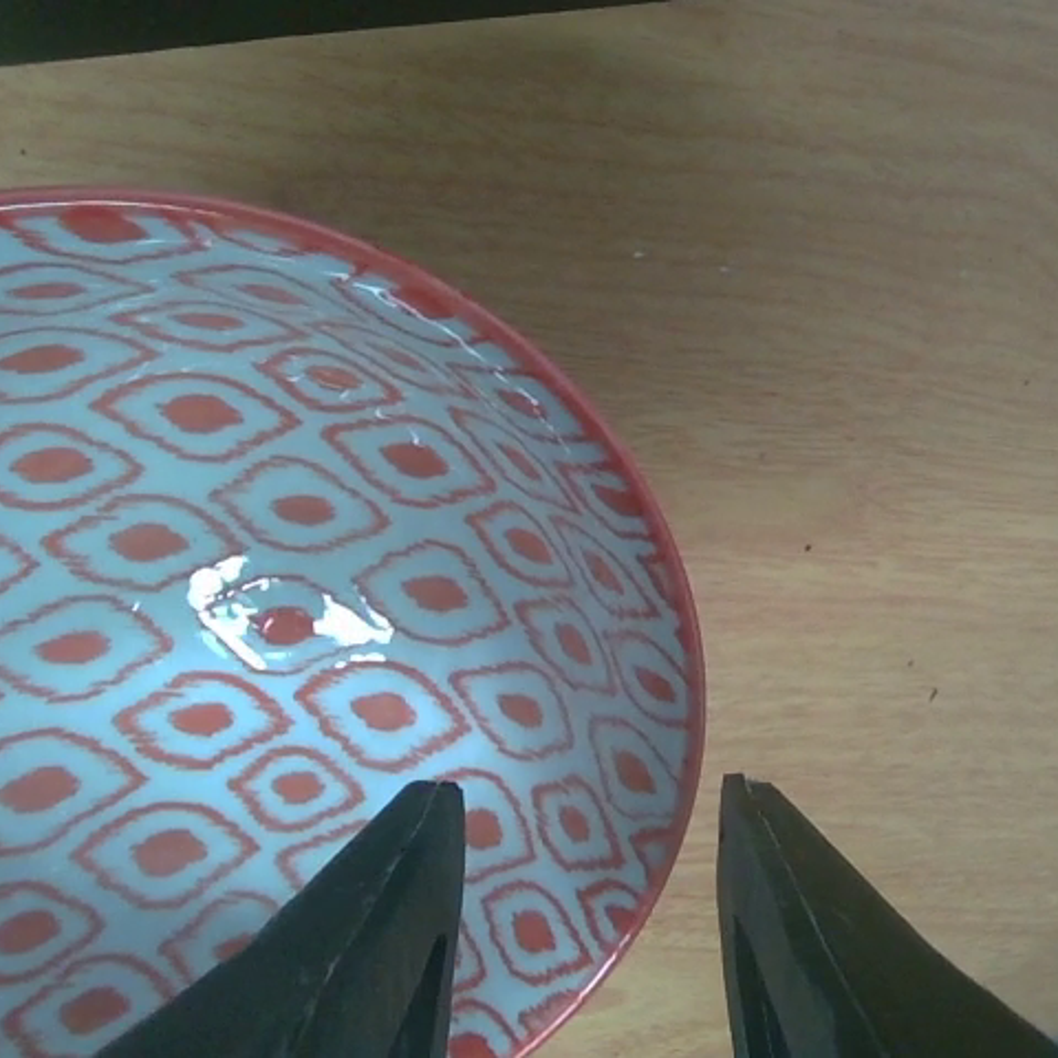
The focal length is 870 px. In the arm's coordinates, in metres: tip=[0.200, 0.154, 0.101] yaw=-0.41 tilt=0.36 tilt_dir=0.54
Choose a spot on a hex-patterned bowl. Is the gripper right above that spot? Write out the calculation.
Hex-patterned bowl: pixel (265, 541)
Where the gripper would land: (500, 612)
Offset right in the picture: about -0.043 m
Offset up in the picture: about 0.022 m
Picture right, in the arm's axes = (cos(yaw), sin(yaw)) = (cos(-0.41), sin(-0.41)) = (0.917, -0.399)
Picture up, in the arm's axes = (-sin(yaw), cos(yaw)) = (0.399, 0.917)
Move = offset right * picture right + offset up * picture up = -0.043 * (0.917, -0.399) + 0.022 * (0.399, 0.917) = (-0.031, 0.037) m
New position = tip + move = (0.200, 0.154) + (-0.031, 0.037) = (0.169, 0.191) m
Distance to move = sqrt((-0.031)^2 + 0.037^2) = 0.048 m
Lined up (within 0.02 m)? 0.048 >= 0.02, so no
